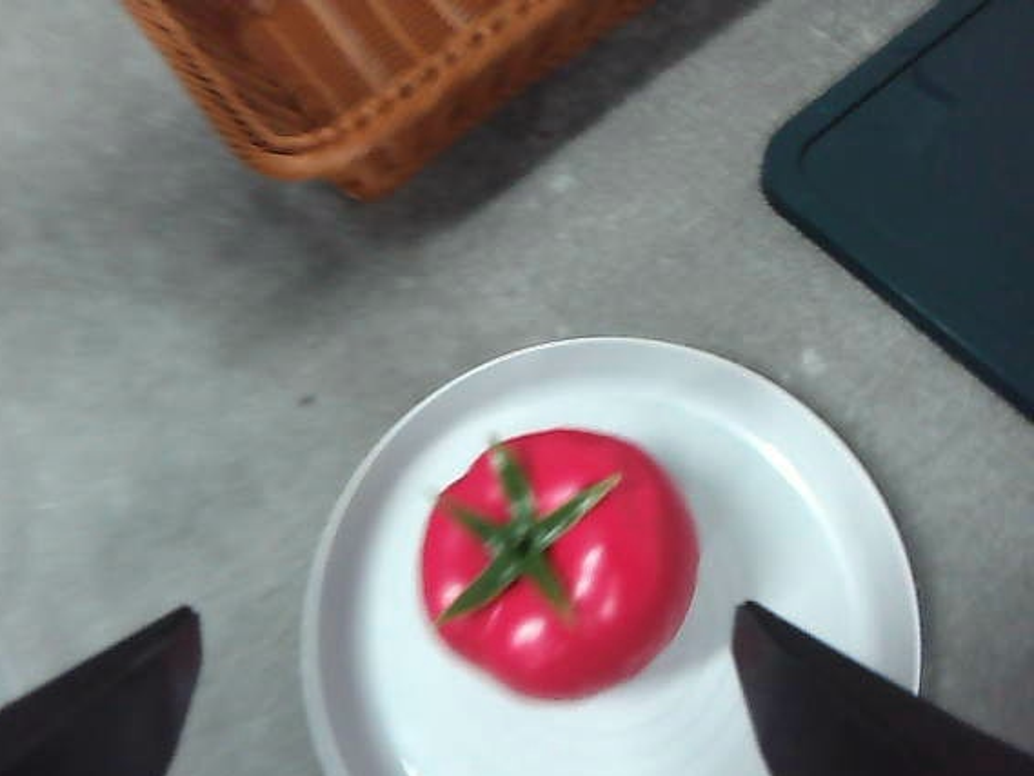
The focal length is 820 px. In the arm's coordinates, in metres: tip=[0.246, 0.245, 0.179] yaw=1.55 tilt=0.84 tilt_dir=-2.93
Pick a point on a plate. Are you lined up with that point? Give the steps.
Plate: at (836, 511)
Spot straight below the gripper: (585, 732)
Error right in the image ≈ 0.083 m
Error up in the image ≈ 0.064 m
Image right, in the arm's axes = (cos(yaw), sin(yaw)) = (cos(1.55), sin(1.55)) = (0.021, 1.000)
Image up, in the arm's axes = (-sin(yaw), cos(yaw)) = (-1.000, 0.021)
Move = error right × image right + error up × image up = 0.083 × (0.021, 1.000) + 0.064 × (-1.000, 0.021) = (-0.062, 0.084) m
Goal = tip + move = (0.246, 0.245) + (-0.062, 0.084) = (0.184, 0.329) m
Length of the move = √((-0.062)² + 0.084²) = 0.104 m
Lined up (within 0.02 m)? 0.104 ≥ 0.02, so no
